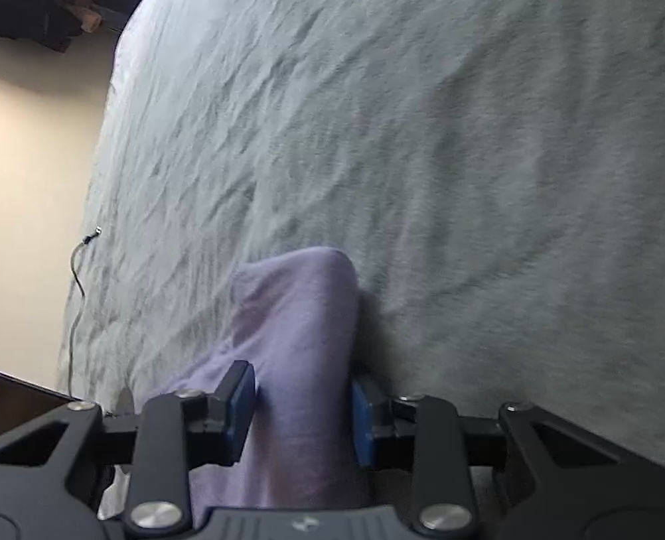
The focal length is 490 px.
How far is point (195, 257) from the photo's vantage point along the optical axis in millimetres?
359

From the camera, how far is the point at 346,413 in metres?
0.140

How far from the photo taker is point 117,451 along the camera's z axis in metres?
0.087

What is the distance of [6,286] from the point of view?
157.9cm

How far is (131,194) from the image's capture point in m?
0.667

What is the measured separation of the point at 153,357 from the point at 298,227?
23.7 cm

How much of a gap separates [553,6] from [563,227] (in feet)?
0.242

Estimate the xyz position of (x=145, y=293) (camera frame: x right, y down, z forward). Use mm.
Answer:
(-190, 25, 476)

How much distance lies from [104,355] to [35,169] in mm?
1651

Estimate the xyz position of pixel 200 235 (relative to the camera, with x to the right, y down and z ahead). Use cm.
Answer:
(-9.9, -2.5, 36.1)

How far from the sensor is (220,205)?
33.7 cm

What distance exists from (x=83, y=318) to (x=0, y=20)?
2.000m

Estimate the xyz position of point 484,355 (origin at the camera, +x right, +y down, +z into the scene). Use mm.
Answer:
(42, 24, 131)

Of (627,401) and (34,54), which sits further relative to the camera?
(34,54)

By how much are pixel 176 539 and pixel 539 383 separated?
0.095 meters

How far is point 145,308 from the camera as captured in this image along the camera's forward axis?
46.3cm

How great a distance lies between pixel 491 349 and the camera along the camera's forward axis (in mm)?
130

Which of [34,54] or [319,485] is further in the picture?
[34,54]

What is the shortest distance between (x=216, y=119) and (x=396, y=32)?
0.755 feet

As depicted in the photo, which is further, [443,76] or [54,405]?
[54,405]

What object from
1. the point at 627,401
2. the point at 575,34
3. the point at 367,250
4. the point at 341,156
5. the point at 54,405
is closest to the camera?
the point at 627,401

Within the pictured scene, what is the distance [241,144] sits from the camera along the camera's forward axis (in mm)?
329

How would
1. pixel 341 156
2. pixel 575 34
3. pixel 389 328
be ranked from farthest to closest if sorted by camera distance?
pixel 341 156 → pixel 389 328 → pixel 575 34
